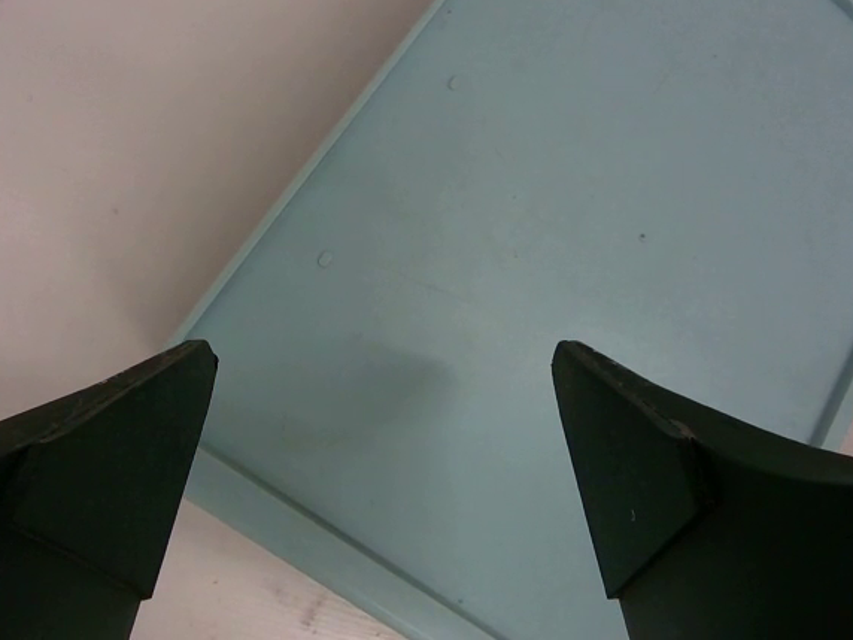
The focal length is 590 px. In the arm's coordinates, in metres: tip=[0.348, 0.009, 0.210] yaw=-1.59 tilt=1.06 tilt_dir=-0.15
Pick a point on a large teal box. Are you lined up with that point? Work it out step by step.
Large teal box: pixel (604, 193)
Spot straight below the gripper: (364, 360)
Gap right in the picture: about 0.091 m
Gap up in the picture: about 0.064 m
Picture right, in the arm's axes = (cos(yaw), sin(yaw)) = (cos(-1.59), sin(-1.59)) = (-0.019, -1.000)
Picture up, in the arm's axes = (-sin(yaw), cos(yaw)) = (1.000, -0.019)
Move = gap right * picture right + gap up * picture up = 0.091 * (-0.019, -1.000) + 0.064 * (1.000, -0.019) = (0.062, -0.092) m
New position = tip + move = (0.348, 0.009) + (0.062, -0.092) = (0.410, -0.083) m
Length of the move = sqrt(0.062^2 + (-0.092)^2) = 0.111 m
Lined up (within 0.02 m)? 0.111 >= 0.02, so no
